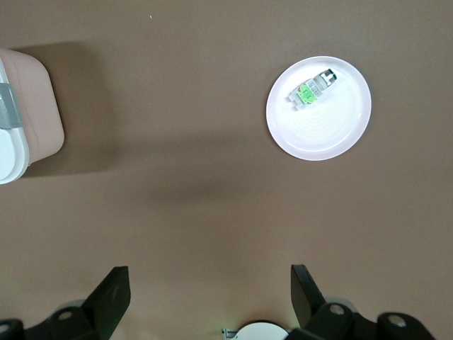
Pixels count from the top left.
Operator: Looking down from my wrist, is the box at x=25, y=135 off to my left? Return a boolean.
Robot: true
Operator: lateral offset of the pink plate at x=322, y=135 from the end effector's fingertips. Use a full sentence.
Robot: The side-to-side move that centers the gripper on the pink plate is 192 millimetres to the right.
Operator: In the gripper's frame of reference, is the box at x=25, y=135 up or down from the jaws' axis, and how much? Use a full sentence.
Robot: The up/down offset of the box at x=25, y=135 from the tool axis, in the gripper's frame, is 85 millimetres up.
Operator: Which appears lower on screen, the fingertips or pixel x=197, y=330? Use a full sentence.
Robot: Pixel x=197, y=330 is lower in the frame.
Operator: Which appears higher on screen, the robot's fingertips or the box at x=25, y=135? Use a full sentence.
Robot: In the frame, the box at x=25, y=135 appears higher than the robot's fingertips.
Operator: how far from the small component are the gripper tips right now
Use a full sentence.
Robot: Measured from the fingertips, the small component is 397 millimetres away.
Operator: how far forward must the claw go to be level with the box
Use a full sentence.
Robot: In the pointing direction, the distance still to close between the jaws and the box is 290 millimetres.
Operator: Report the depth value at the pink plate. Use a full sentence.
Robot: The camera sees the pink plate at a depth of 516 millimetres.
